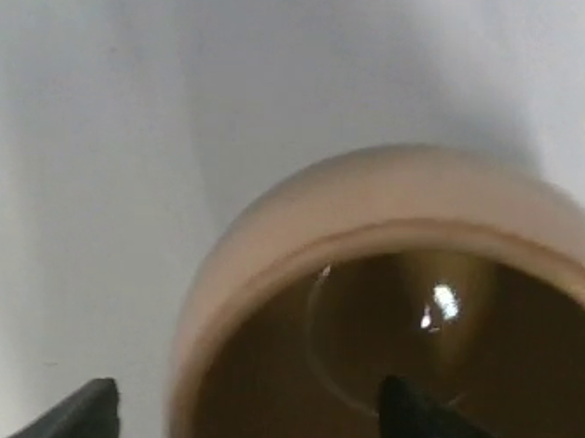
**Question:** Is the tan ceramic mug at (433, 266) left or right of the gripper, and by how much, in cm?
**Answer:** right by 5.0 cm

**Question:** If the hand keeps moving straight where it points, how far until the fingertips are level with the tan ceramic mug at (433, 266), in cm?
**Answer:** approximately 4.5 cm

